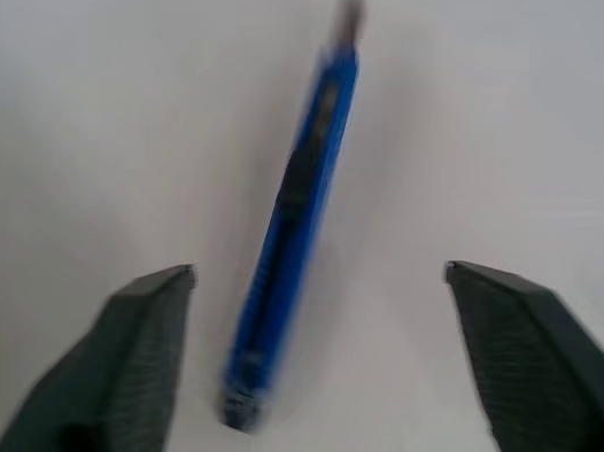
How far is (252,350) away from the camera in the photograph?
0.117m

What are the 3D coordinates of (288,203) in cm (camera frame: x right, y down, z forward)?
(-0.4, -0.6, 12.9)

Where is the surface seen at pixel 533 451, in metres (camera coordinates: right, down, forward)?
(0.035, 0.034, 0.067)

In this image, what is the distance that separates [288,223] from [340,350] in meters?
0.038

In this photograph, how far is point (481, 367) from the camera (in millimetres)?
84

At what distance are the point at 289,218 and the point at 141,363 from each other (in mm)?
68

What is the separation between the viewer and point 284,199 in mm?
130

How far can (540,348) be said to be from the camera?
0.219 feet

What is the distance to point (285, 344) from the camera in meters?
0.129

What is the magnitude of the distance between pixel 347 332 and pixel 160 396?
6.3 centimetres

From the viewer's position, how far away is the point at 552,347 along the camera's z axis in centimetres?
6.5

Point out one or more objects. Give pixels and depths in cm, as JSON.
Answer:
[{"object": "blue cutter", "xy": [292, 216], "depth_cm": 12.8}]

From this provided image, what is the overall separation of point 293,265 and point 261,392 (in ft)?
0.113

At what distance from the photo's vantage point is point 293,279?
0.405 ft

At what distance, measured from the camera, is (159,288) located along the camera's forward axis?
8.2cm
